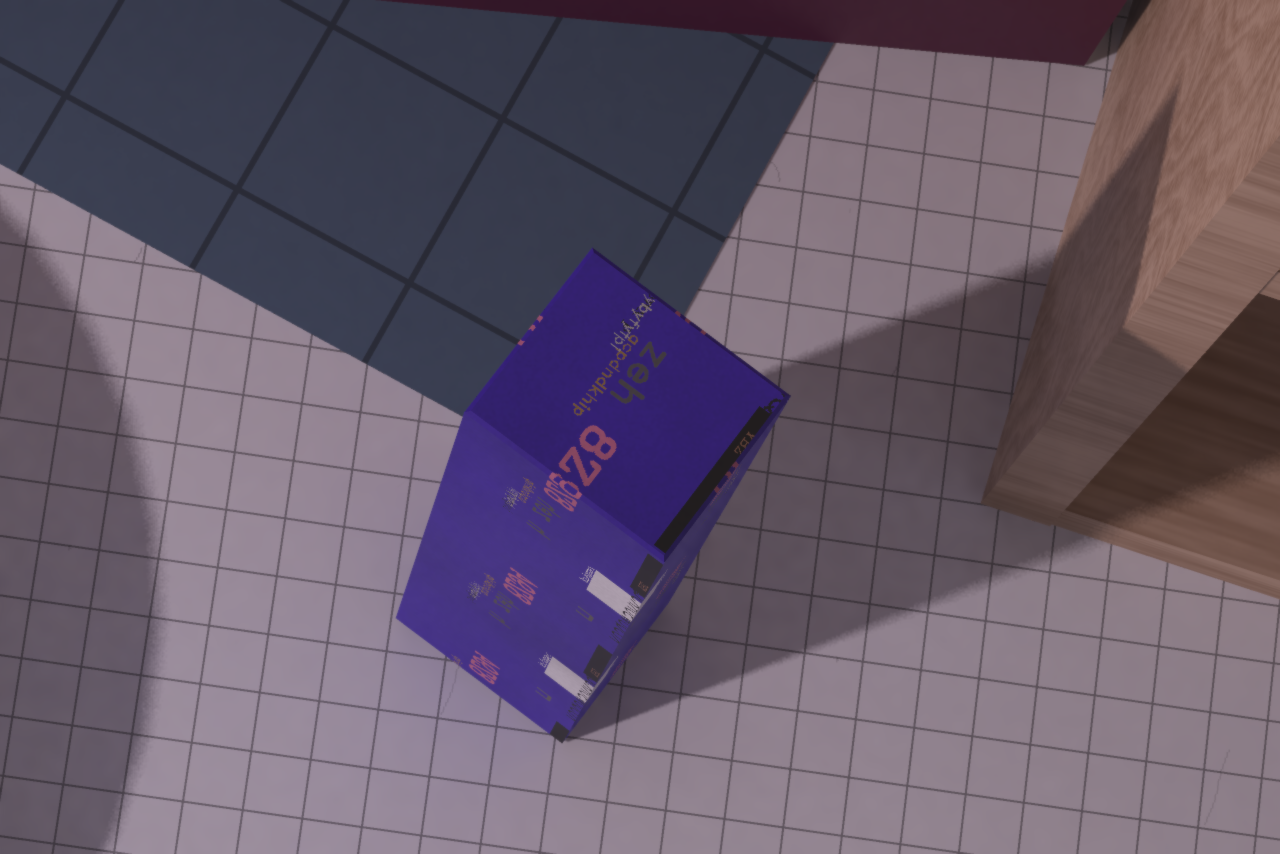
<question>How far is the point at x=66, y=743 beyond the box @ x=582, y=493 as seen from the camera?</question>
<answer>about 17.9cm</answer>
<question>Work out how far the box @ x=582, y=493 is from the point at x=1088, y=390.</question>
<answer>about 14.1cm</answer>
<question>How far is the point at x=942, y=74 from the point at x=358, y=654?</question>
<answer>about 17.7cm</answer>
<question>Report the depth value at the point at x=358, y=654.</question>
<answer>about 113.1cm</answer>
